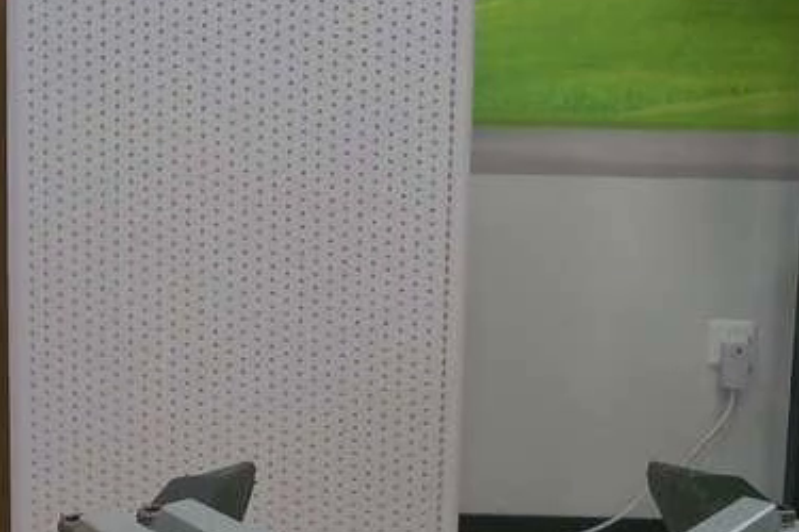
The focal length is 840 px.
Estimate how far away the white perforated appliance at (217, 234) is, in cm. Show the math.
Physical span ≈ 53.8 cm
Edge pixels: (11, 234), (461, 234)
Span in pixels = 461 - 11 = 450 px
Depth = focal length × physical span / span in pixels = 840 × 53.8 / 450 = 100.4 cm
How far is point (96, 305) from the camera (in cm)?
100.8
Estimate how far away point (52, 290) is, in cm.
100.8
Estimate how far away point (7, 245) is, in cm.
108.9
